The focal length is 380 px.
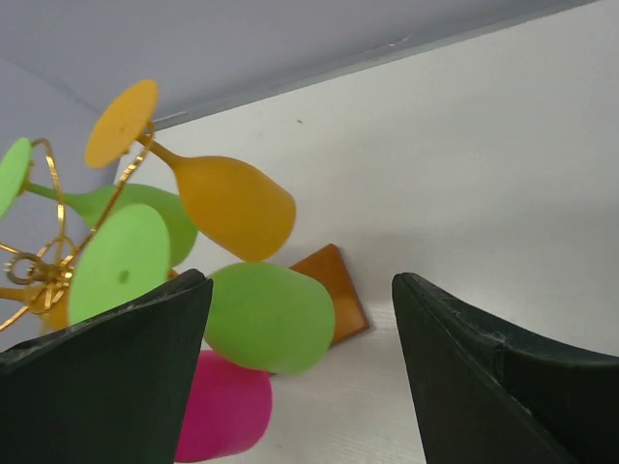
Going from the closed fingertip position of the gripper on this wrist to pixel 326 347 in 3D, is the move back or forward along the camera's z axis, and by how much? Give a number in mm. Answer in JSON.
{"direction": "forward", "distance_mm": 142}

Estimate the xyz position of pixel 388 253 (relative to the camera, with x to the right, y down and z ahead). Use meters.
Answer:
(0.104, 0.032, 0.487)

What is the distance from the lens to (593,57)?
0.44 metres

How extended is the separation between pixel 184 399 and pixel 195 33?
624 mm

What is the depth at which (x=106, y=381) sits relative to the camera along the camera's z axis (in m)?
0.07

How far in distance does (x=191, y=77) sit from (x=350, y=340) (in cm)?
56.2

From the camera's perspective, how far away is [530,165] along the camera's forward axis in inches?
17.10

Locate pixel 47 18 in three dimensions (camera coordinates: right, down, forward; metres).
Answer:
(-0.423, -0.343, 0.614)

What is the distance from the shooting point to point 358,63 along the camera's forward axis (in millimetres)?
618

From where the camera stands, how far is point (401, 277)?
0.14 metres

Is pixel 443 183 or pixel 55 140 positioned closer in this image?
pixel 443 183

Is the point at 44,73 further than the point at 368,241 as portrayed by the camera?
Yes

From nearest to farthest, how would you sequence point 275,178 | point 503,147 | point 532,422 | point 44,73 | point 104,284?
point 532,422 → point 104,284 → point 503,147 → point 275,178 → point 44,73

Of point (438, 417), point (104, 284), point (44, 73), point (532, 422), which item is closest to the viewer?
point (532, 422)

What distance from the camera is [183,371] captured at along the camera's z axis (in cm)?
11.8

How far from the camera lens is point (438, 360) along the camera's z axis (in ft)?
0.33

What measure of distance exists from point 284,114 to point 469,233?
0.39 meters

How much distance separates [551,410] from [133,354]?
3.20 inches

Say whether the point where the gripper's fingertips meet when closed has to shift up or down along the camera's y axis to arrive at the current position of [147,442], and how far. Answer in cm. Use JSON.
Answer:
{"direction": "down", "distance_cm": 3.4}

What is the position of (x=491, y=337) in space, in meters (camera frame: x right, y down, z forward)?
(0.039, 0.023, 0.079)

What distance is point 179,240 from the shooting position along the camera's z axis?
1.277 feet

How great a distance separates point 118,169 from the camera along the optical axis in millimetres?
921

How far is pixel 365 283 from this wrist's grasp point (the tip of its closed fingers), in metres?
0.35

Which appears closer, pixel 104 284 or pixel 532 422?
pixel 532 422

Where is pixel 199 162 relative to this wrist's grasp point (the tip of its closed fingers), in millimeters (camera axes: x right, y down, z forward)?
(-65, -61, 91)

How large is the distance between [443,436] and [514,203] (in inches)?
15.63

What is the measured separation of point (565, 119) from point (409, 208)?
0.20 metres
